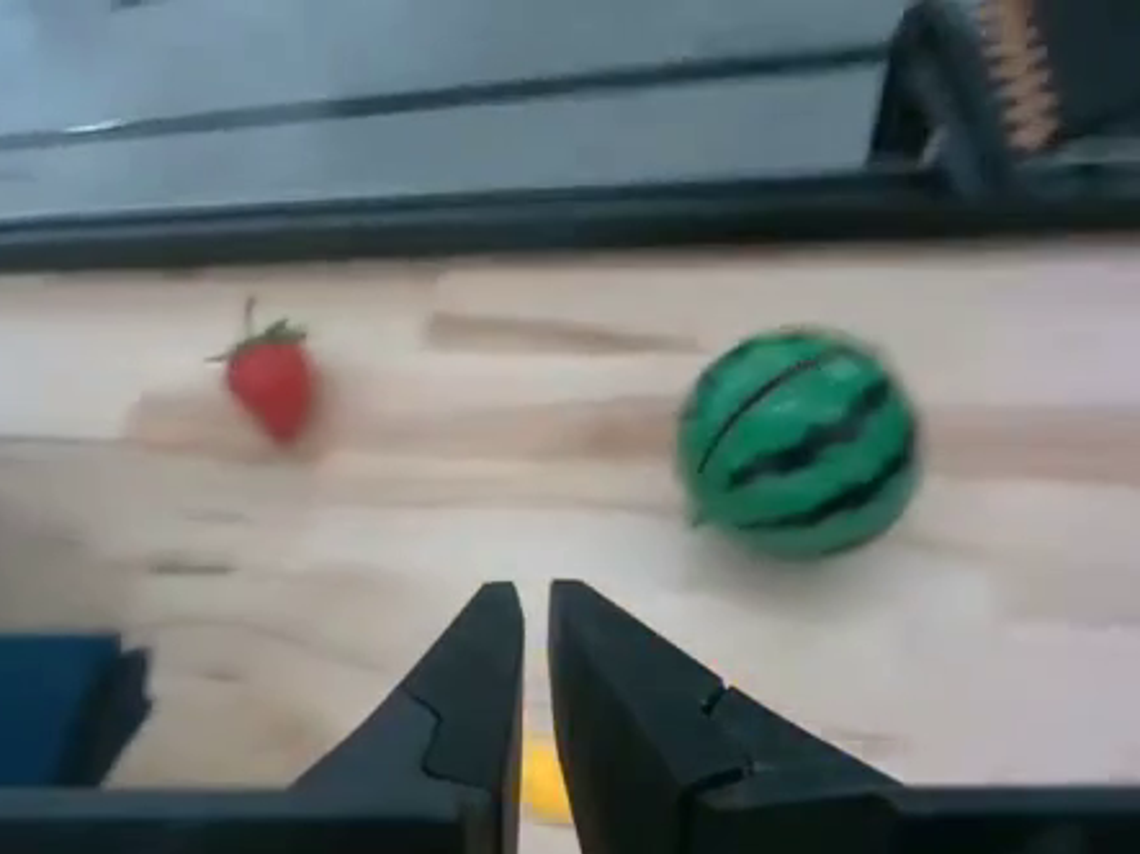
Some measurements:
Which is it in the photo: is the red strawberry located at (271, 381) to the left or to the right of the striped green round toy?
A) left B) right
A) left
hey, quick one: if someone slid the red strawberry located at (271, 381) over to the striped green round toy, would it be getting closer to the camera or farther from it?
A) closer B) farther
A) closer
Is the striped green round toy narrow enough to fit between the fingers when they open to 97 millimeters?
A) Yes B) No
A) Yes
